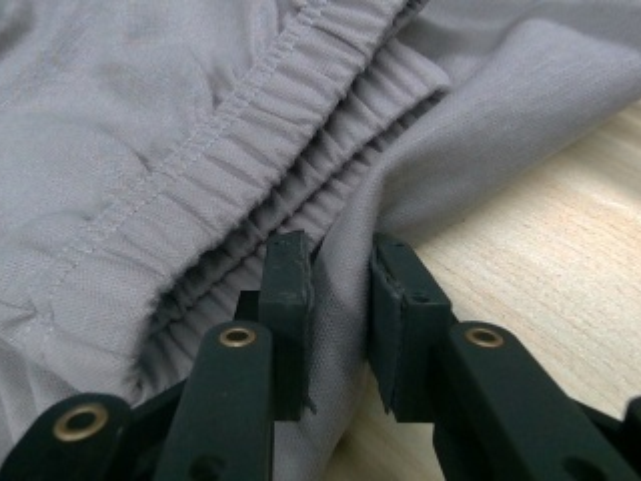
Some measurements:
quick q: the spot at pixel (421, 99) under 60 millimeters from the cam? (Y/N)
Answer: N
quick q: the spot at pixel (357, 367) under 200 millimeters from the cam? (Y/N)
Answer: Y
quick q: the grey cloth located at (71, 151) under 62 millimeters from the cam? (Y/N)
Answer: N
